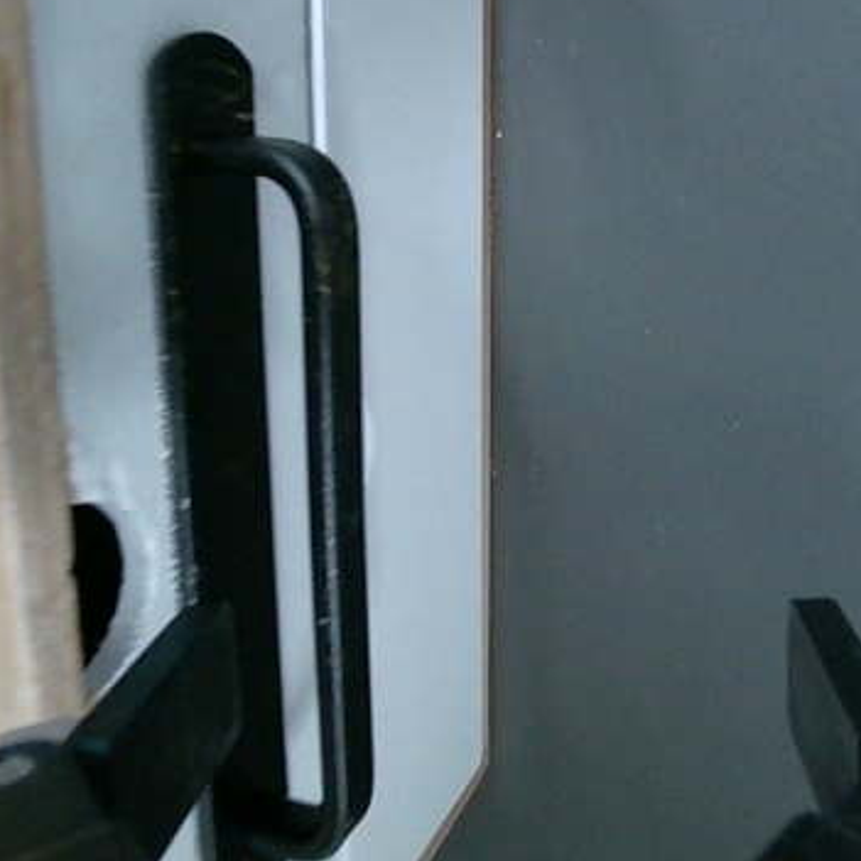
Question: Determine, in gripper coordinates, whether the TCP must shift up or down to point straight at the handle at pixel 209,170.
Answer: up

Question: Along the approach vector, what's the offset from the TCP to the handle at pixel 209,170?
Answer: approx. 1.4 inches

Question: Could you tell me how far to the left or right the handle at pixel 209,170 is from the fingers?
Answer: 2.5 inches left

